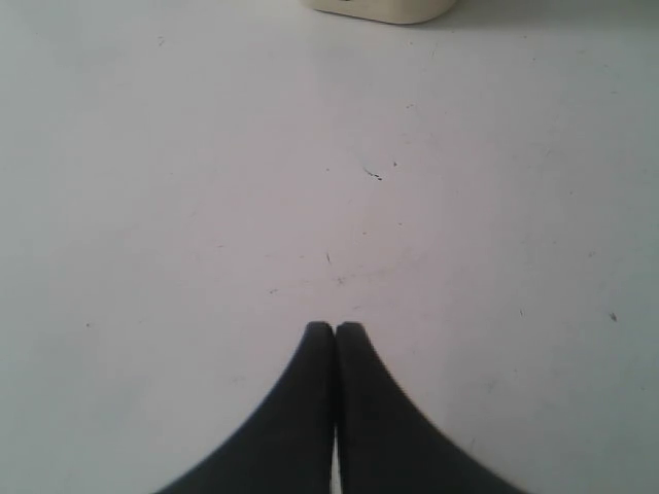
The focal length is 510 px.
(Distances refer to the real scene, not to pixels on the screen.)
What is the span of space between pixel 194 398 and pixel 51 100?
0.30m

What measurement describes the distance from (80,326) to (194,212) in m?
0.09

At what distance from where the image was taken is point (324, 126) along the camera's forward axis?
0.37 metres

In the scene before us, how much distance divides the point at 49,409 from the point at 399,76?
318mm

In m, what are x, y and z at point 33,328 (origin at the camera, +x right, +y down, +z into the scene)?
(-0.154, 0.055, 0.268)

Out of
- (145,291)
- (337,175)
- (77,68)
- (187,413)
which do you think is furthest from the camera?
(77,68)

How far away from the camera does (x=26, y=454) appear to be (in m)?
0.23

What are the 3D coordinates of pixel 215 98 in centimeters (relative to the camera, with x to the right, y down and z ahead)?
(-8.9, -10.0, 40.3)

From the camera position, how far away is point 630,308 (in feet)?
0.84

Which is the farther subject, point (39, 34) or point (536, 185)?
point (39, 34)

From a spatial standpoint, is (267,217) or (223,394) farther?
(267,217)

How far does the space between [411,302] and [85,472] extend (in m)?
0.17

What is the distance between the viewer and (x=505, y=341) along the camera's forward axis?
0.24 metres

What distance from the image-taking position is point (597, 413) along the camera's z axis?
226 mm

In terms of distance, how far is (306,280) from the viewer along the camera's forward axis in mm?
278

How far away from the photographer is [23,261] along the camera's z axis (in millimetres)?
302

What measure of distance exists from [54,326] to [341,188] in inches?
7.07

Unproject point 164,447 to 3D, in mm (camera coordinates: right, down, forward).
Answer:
(-72, 98, 225)

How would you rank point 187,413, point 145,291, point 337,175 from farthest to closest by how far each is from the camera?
point 337,175, point 145,291, point 187,413

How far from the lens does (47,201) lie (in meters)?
0.34

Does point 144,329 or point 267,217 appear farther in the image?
point 267,217

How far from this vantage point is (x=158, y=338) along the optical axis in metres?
0.26

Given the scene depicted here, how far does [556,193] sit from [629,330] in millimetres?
94
